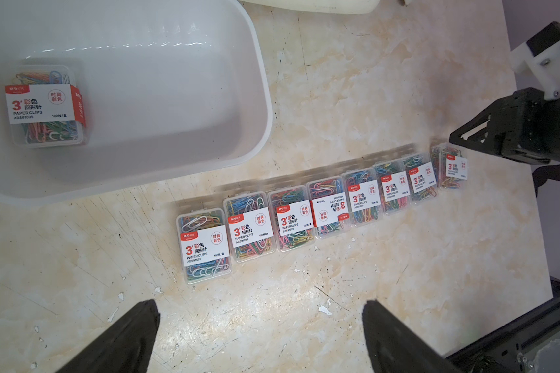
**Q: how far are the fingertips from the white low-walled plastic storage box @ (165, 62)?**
~261 mm.

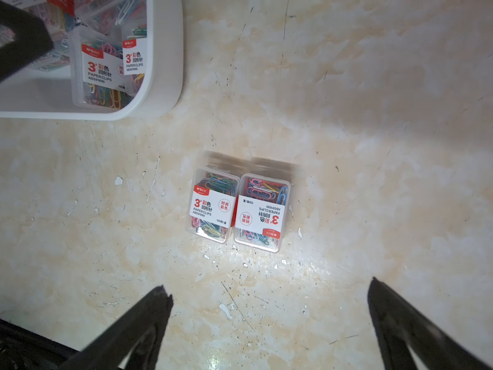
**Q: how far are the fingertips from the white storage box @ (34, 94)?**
~386 mm.

